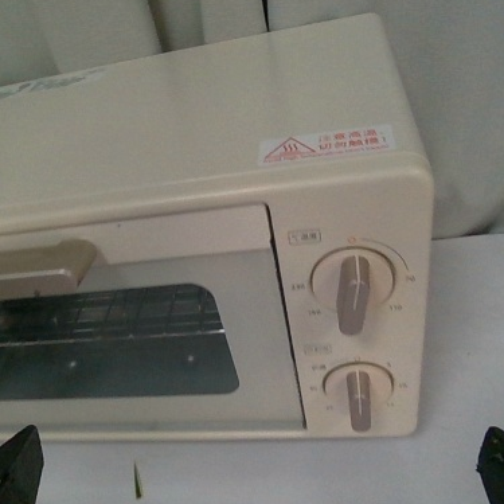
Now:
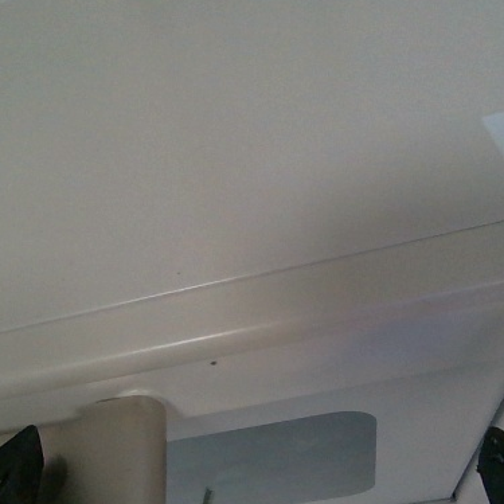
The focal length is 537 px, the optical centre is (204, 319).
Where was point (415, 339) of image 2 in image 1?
[205, 224]
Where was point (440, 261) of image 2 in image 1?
[213, 186]
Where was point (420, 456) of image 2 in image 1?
[255, 348]
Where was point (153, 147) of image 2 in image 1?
[125, 144]
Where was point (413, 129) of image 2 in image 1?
[233, 143]
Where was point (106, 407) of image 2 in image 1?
[69, 242]
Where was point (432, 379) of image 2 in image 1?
[229, 262]
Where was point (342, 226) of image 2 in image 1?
[184, 174]
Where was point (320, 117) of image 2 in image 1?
[199, 137]
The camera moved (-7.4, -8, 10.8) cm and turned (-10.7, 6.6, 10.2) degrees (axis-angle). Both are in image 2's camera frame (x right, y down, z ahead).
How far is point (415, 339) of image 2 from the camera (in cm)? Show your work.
Match in image 1: (205, 224)
Lens distortion: small
With the camera's turn undone = (205, 224) rotated by (10.7, -6.6, -10.2) degrees = (114, 122)
Parallax in x = 114 - 415 = -301 px
Pixels from centre = 114 - 204 = -90 px
Depth = (focal length * move right - pixels from centre * move ahead) / parallax = (537 * (-7.4) - (-90) * 10.8) / (-301) = (-3973.8 - (-972)) / (-301) = -3001.8 / (-301) = 10.0 cm
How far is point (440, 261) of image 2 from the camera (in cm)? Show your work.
Match in image 1: (213, 186)
Lens distortion: small
With the camera's turn undone = (213, 186) rotated by (10.7, -6.6, -10.2) degrees = (115, 78)
Parallax in x = 115 - 440 = -325 px
Pixels from centre = 115 - 204 = -89 px
Depth = (focal length * move right - pixels from centre * move ahead) / parallax = (537 * (-7.4) - (-89) * 10.8) / (-325) = (-3973.8 - (-961.2)) / (-325) = -3012.6 / (-325) = 9.3 cm
